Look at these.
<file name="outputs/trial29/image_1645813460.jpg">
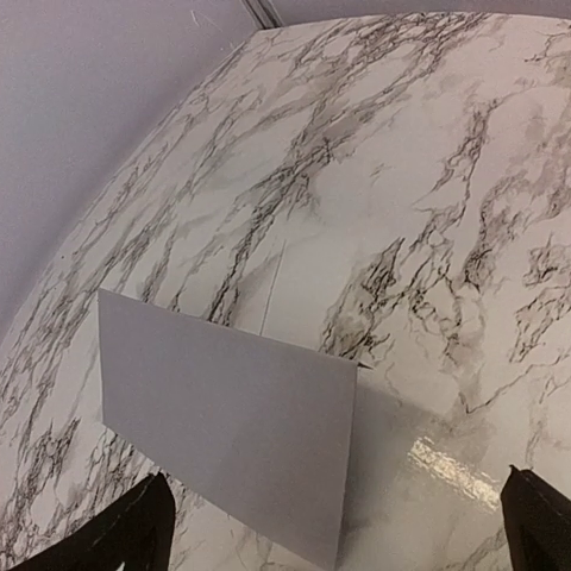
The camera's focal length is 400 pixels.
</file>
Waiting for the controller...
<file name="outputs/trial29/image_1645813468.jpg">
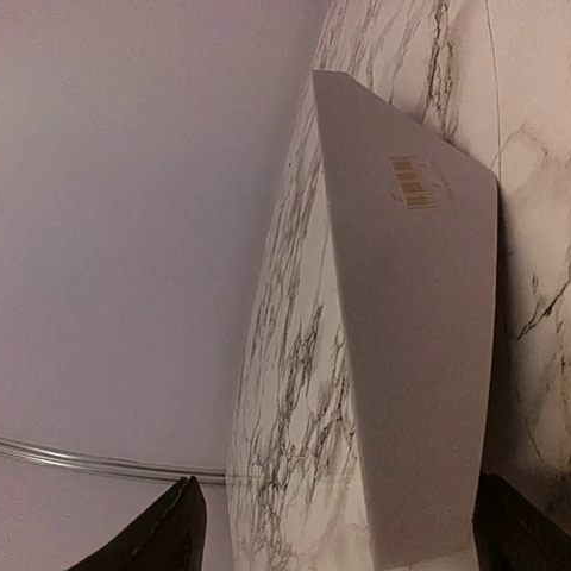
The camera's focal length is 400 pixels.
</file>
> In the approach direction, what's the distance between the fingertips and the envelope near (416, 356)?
approx. 0.017 m
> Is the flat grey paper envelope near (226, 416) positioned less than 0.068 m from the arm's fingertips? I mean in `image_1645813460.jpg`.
nope
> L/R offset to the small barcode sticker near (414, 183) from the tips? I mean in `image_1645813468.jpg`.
0.025 m right
